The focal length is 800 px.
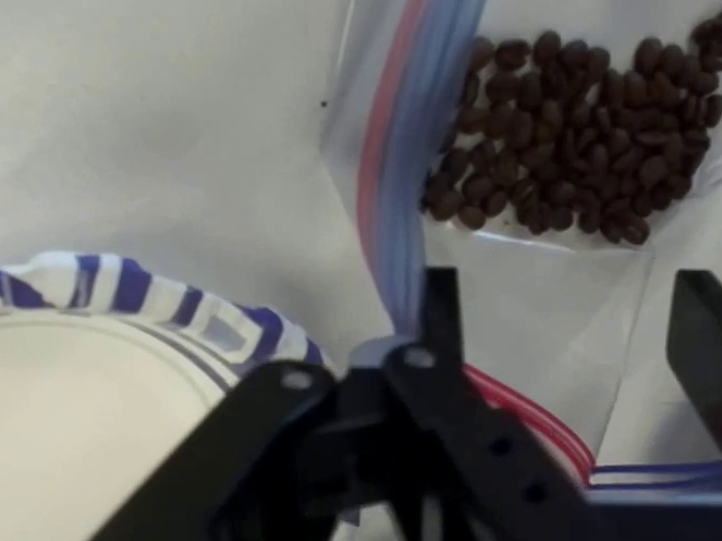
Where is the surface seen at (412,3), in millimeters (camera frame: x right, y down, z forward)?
(12, -64, 187)

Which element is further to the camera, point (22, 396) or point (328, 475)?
point (22, 396)

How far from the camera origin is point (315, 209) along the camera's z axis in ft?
0.66

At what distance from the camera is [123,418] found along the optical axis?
0.655 ft

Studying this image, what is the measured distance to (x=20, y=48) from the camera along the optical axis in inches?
6.24

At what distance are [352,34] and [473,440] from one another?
11.7 centimetres

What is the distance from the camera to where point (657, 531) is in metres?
0.09

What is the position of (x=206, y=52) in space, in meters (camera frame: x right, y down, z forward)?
(-0.033, -0.047, 0.173)

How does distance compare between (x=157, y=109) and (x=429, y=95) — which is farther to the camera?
(x=429, y=95)

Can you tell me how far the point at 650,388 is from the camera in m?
0.28

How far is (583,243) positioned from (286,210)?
9.8 cm

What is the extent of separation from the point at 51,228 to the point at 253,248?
0.149ft

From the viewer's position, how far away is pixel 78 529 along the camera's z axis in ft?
0.68

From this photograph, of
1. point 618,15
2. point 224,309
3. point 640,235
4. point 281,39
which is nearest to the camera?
point 224,309

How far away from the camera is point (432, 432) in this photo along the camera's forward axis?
0.10 metres

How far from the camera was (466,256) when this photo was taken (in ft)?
0.74

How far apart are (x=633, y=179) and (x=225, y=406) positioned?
0.16 m

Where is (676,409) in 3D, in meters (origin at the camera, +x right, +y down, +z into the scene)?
(0.119, 0.053, 0.297)

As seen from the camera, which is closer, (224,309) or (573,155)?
(224,309)

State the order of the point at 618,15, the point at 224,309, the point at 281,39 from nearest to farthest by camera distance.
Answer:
the point at 224,309, the point at 281,39, the point at 618,15

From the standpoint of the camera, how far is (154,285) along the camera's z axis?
0.15 m

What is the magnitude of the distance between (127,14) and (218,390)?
0.297 ft

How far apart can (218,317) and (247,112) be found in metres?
0.05
